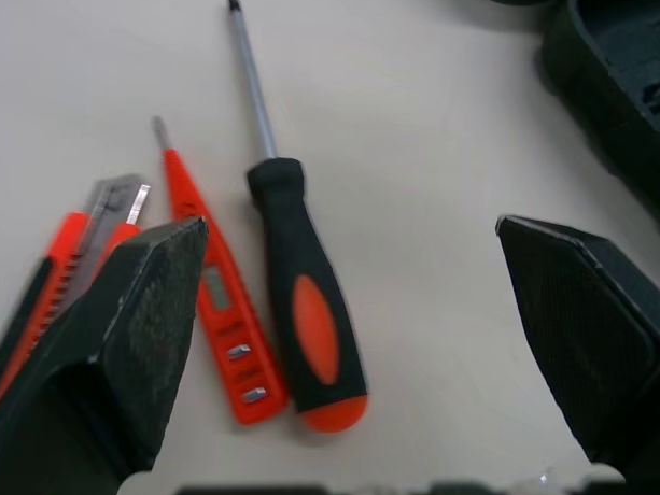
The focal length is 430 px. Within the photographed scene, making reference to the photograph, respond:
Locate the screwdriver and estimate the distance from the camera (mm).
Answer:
(306, 314), 150 mm

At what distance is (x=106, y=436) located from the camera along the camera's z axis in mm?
60

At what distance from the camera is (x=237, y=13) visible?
0.711 feet

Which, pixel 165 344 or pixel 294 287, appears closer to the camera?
pixel 165 344

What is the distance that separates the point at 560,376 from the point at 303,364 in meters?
0.088

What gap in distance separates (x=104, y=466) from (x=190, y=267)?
0.038 m

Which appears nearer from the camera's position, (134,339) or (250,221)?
(134,339)

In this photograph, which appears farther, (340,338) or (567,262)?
(340,338)

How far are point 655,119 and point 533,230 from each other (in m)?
0.124

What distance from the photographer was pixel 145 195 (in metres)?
0.177

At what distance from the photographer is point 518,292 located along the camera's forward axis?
9.0 cm

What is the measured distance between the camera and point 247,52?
20.7 cm

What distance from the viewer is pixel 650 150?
0.534 feet

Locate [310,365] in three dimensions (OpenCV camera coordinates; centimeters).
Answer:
(-0.7, 4.0, 14.5)

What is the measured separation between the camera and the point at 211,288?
0.160 m

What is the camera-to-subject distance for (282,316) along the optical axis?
15.2cm

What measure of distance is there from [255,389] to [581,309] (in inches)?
4.40

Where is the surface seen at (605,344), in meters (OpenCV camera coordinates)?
(0.042, 0.015, 0.063)
